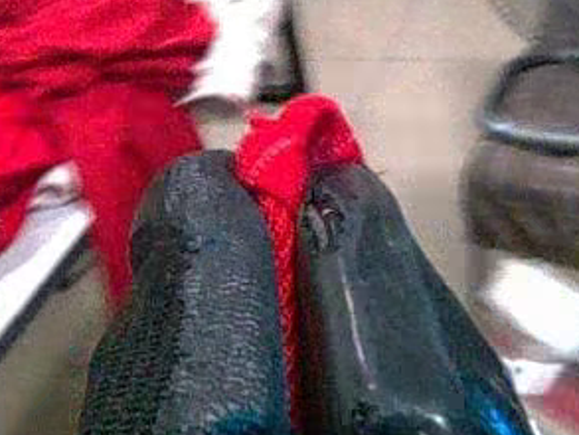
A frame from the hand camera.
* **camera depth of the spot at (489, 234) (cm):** 108.5
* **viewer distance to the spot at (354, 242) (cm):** 7.2
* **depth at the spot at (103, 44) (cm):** 59.8
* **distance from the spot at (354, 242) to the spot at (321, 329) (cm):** 1.0
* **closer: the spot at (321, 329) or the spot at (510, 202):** spot at (321, 329)
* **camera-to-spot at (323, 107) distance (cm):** 8.6
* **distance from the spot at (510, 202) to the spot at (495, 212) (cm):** 2.6
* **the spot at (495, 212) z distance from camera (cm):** 105.7
